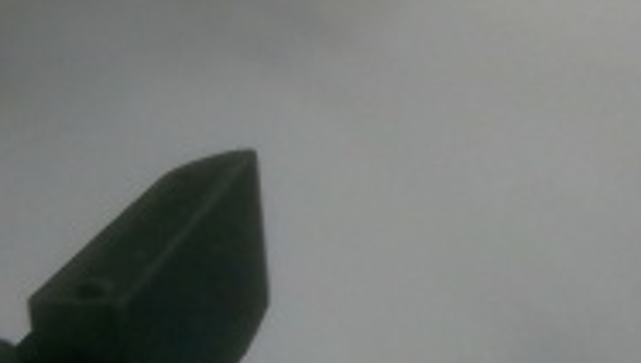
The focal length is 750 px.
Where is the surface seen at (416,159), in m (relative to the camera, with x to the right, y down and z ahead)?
(0.031, -0.007, 0.237)

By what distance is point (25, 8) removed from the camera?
366mm

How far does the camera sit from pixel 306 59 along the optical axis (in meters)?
0.285

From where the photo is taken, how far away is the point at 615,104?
0.226 meters

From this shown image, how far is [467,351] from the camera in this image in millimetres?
189

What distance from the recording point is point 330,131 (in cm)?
25.7

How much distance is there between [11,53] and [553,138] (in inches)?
9.35

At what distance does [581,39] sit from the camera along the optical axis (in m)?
0.250

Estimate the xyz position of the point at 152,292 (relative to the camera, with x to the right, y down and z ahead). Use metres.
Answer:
(-0.015, 0.010, 0.074)

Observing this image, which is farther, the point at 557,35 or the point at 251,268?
the point at 557,35

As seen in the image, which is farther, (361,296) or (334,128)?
(334,128)

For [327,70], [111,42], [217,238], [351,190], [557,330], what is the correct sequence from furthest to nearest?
[111,42], [327,70], [351,190], [557,330], [217,238]

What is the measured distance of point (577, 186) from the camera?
21.1 centimetres

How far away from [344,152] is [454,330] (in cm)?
7.7

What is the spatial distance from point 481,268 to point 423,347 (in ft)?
0.090

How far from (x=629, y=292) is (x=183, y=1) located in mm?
231

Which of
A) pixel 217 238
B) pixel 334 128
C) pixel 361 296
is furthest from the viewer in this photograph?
pixel 334 128

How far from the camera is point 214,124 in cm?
27.6

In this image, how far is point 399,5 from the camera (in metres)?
0.292

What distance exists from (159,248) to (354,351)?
130 millimetres

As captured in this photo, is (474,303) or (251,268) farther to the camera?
(474,303)

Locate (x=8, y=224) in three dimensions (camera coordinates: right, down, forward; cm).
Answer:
(-10.1, 1.4, 27.2)

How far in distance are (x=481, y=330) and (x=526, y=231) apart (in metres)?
0.033
